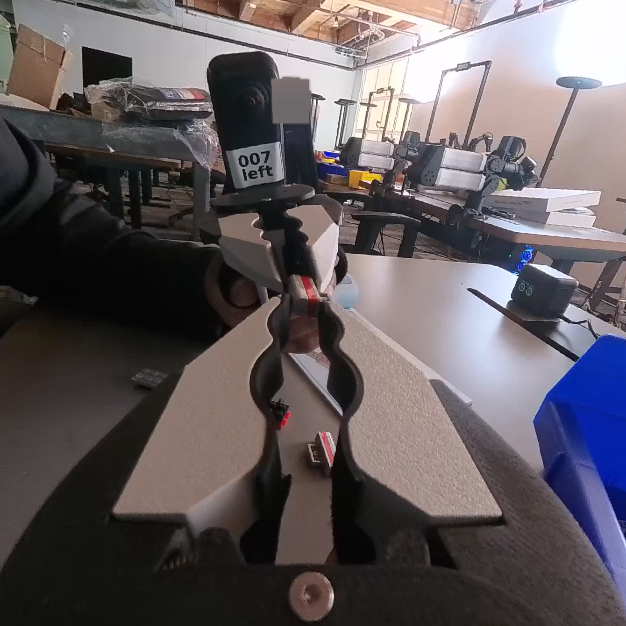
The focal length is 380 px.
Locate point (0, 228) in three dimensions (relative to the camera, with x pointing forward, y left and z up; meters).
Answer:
(0.340, 0.278, 0.073)

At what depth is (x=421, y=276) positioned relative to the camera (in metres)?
0.66

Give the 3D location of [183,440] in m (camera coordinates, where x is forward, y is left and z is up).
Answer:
(0.075, 0.027, -0.026)

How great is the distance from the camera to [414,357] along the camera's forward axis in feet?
1.26

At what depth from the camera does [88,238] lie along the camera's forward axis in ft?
1.21

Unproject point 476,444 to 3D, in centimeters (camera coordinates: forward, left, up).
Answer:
(7.7, -3.4, -2.8)

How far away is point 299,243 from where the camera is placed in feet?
0.67

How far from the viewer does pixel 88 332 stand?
34.3 cm

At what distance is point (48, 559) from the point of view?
55 millimetres

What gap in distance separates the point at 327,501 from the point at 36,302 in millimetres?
358

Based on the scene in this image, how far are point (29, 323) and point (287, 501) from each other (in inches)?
11.65

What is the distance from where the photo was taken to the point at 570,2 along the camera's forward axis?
4.07 meters

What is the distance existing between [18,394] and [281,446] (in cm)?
18.6

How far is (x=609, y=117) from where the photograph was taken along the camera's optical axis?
12.103ft

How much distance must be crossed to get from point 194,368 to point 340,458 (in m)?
0.04

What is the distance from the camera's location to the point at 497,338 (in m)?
0.46

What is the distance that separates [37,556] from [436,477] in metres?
0.07

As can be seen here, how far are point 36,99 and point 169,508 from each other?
281.6cm
